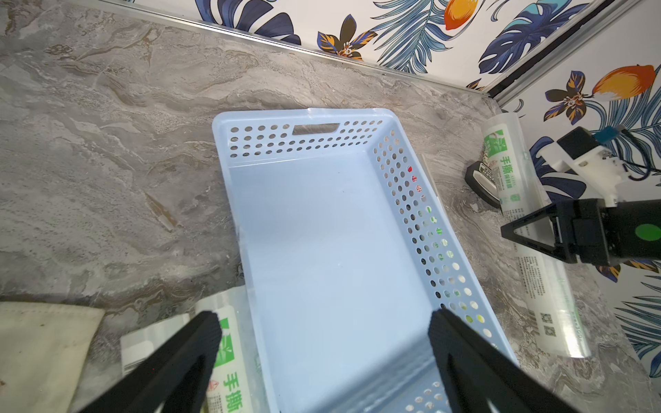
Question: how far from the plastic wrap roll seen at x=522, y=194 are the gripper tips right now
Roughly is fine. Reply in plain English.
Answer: The distance separating the plastic wrap roll seen at x=522, y=194 from the fingertips is 37 centimetres.

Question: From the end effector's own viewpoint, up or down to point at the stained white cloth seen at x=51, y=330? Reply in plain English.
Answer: In my own camera frame, to point at the stained white cloth seen at x=51, y=330 I have to go down.

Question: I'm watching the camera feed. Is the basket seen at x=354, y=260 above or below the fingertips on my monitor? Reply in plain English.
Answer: The basket seen at x=354, y=260 appears above the fingertips in the image.

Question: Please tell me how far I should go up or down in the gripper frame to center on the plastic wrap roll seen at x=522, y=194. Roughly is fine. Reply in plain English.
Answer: In gripper coordinates, the vertical correction needed to align with the plastic wrap roll seen at x=522, y=194 is 6 centimetres down.

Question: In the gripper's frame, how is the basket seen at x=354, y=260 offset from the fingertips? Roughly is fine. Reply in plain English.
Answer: Measured from the fingertips in the gripper's own frame, the basket seen at x=354, y=260 lies 4 centimetres to the right, 13 centimetres down and 18 centimetres forward.

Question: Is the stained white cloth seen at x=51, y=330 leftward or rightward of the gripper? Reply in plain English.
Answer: Compared with the jaws, the stained white cloth seen at x=51, y=330 is off to the left.

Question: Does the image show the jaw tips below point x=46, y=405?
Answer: No.

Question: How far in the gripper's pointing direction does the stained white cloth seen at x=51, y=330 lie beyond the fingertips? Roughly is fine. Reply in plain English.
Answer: To be level with the stained white cloth seen at x=51, y=330, the gripper must still advance 5 centimetres.

